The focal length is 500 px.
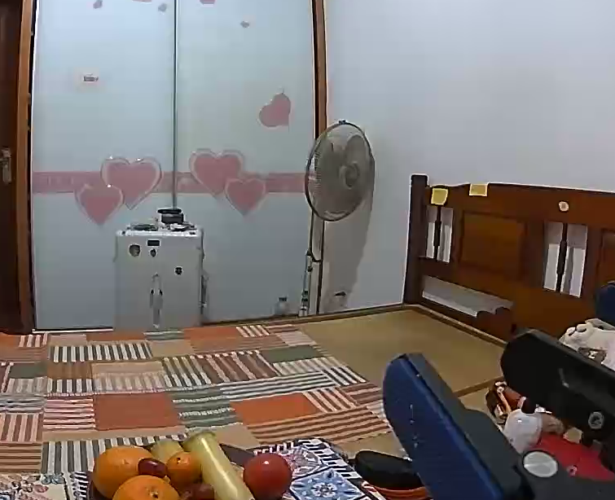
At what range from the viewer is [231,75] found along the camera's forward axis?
7.810ft

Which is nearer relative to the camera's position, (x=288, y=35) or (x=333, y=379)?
(x=333, y=379)

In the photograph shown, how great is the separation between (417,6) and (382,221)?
3.135 feet

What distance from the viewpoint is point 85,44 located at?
2.032 m

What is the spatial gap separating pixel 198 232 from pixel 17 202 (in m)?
0.842

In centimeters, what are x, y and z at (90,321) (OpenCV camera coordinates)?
(-101.9, 35.5, 221.9)

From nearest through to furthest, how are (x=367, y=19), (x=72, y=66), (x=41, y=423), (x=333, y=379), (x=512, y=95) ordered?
1. (x=41, y=423)
2. (x=333, y=379)
3. (x=512, y=95)
4. (x=72, y=66)
5. (x=367, y=19)

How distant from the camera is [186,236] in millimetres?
1990

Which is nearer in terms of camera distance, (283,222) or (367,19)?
(367,19)

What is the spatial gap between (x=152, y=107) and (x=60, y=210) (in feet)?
2.168

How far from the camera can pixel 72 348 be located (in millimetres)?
1315

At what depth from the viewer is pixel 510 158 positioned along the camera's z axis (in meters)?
1.586

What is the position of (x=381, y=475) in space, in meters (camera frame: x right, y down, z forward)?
(0.126, 0.333, 0.692)

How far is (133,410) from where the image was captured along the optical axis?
1013 mm

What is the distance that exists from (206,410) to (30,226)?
1501mm

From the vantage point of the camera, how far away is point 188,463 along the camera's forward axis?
1.426 ft

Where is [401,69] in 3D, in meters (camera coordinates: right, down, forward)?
(0.436, -0.756, 2.046)

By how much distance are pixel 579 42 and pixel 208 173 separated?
176.6cm

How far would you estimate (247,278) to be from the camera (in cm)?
255.6

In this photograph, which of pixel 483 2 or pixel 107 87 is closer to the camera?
pixel 483 2

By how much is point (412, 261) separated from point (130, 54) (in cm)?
158.7

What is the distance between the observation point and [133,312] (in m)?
1.979

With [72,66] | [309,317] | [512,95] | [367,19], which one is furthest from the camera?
[367,19]
